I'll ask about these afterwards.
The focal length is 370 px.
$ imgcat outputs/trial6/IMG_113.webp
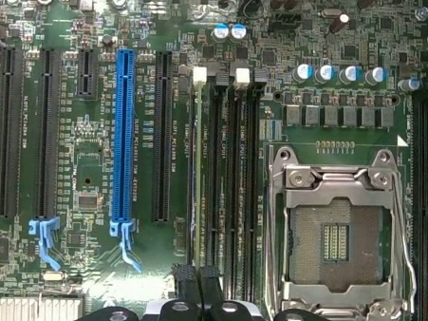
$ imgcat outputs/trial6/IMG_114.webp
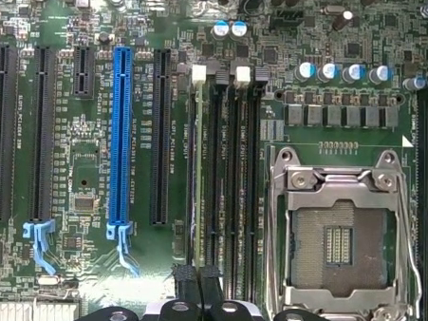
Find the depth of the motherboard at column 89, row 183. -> The range from the camera to the motherboard at column 89, row 183 is 7.6 inches.
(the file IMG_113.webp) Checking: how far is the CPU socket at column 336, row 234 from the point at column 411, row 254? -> Measured point to point, the CPU socket at column 336, row 234 and the point at column 411, row 254 are 1.7 inches apart.
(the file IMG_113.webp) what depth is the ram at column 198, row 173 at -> The image puts the ram at column 198, row 173 at a depth of 7.8 inches.
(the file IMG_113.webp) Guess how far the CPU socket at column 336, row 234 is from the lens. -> The CPU socket at column 336, row 234 has a depth from the camera of 8.3 inches.
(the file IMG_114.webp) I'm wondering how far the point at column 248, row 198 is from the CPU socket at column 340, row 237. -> Taking depth into account, the CPU socket at column 340, row 237 and the point at column 248, row 198 are 2.1 inches apart.
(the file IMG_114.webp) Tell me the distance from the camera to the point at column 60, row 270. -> The range from the camera to the point at column 60, row 270 is 7.5 inches.
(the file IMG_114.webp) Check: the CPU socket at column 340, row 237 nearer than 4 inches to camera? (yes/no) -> no
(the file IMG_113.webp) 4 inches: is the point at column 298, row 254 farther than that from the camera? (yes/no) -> yes
